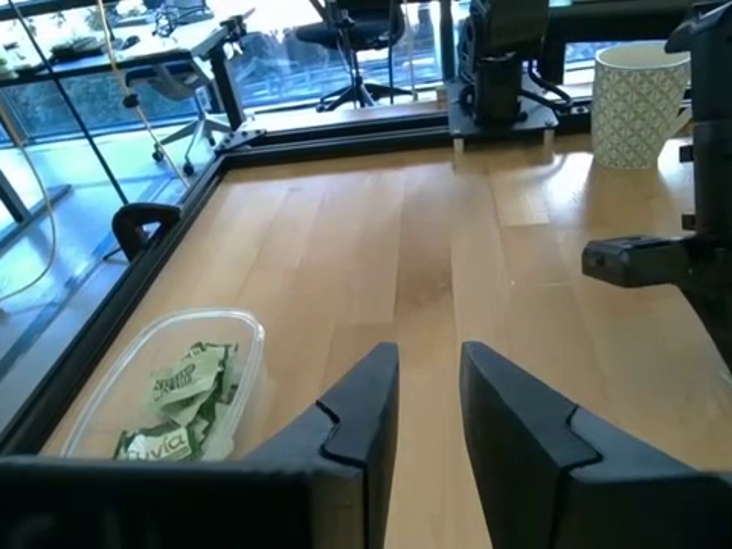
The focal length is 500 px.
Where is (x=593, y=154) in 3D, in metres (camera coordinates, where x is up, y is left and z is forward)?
(0.131, -0.250, 0.537)

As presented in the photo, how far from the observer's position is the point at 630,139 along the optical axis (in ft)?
1.608

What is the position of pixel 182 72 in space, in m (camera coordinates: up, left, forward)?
(1.006, 0.916, 2.453)

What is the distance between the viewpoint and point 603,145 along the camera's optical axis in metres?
0.516

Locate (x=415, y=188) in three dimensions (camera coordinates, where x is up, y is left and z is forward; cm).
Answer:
(9.5, -5.5, 54.7)

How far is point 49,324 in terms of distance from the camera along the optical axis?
1.807m

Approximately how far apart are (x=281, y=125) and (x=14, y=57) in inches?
63.36

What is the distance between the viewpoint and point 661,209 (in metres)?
0.451

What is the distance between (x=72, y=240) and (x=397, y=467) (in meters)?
2.445

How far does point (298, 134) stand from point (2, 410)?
1444 millimetres

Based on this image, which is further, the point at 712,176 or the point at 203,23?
the point at 203,23

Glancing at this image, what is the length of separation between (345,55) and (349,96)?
0.278 meters

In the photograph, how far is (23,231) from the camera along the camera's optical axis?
241.7 centimetres

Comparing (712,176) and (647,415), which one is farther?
(647,415)

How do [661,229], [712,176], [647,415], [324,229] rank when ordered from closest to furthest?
[712,176]
[647,415]
[661,229]
[324,229]

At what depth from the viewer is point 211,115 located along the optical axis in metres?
2.961

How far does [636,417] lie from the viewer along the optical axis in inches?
11.55

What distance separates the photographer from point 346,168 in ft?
1.993

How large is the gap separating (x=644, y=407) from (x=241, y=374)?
25.8 cm

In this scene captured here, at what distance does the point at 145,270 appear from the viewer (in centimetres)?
47.3

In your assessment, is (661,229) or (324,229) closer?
(661,229)

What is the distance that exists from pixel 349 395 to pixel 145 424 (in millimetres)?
302

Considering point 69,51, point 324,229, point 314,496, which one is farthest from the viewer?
point 69,51
